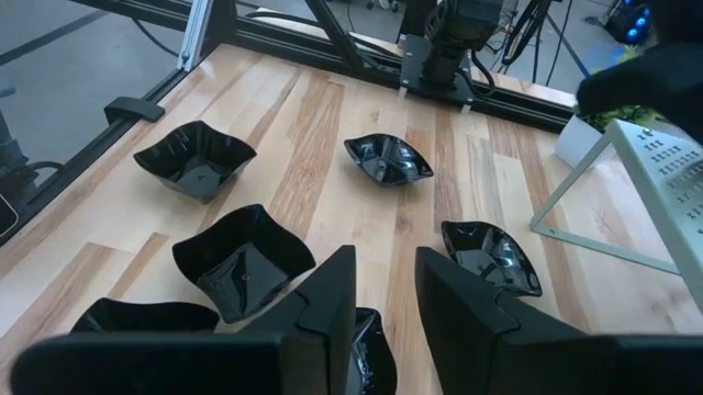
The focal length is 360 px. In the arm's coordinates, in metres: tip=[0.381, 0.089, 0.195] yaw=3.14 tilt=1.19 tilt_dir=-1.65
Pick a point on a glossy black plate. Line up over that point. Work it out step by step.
Glossy black plate: at (196, 159)
Going straight down, the gripper lands: below the image
Error right in the image ≈ -0.148 m
Error up in the image ≈ 0.246 m
Image right, in the arm's axes = (cos(yaw), sin(yaw)) = (cos(3.14), sin(3.14)) = (-1.000, 0.002)
Image up, in the arm's axes = (-sin(yaw), cos(yaw)) = (-0.002, -1.000)
Move = error right × image right + error up × image up = -0.148 × (-1.000, 0.002) + 0.246 × (-0.002, -1.000) = (0.148, -0.246) m
New position = tip + move = (0.381, 0.089) + (0.148, -0.246) = (0.529, -0.157) m
Length of the move = √(0.148² + (-0.246)²) = 0.287 m
Lined up already (within 0.02 m)? 0.287 ≥ 0.02, so no
